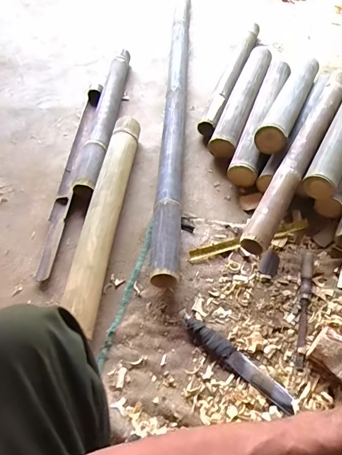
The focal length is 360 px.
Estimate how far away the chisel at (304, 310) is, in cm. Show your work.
Edges: (308, 251), (298, 370)
Physical size ≈ 24.3 cm
Apparent size = √((308 - 298)² + (370 - 251)²) = 119 px
Distance = focal length × physical size / apparent size = 360 × 24.3 / 119 = 73.5 cm
